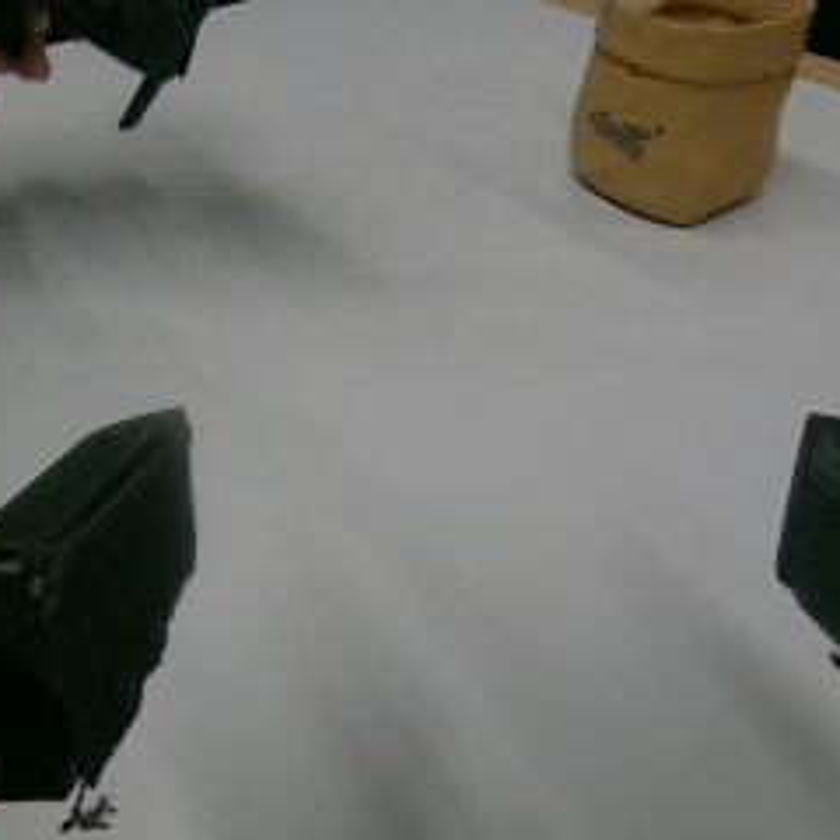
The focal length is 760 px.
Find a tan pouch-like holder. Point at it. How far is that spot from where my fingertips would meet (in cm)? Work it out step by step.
Where the fingertips would meet: at (471, 463), depth ≈ 11.2 cm
Tan pouch-like holder: at (694, 61), depth ≈ 26.7 cm
Ahead = object depth - fingertip depth = 26.7 - 11.2 = 15.5 cm
Right of the fingertips ≈ 9.1 cm
Down from the fingertips ≈ -13.3 cm
Distance = sqrt(ahead^2 + right^2 + down^2) = sqrt(15.5^2 + 9.1^2 + (-13.3)^2) = 22.4 cm
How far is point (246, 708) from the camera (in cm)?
17.3
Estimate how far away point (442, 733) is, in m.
0.166
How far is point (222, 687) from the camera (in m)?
0.177
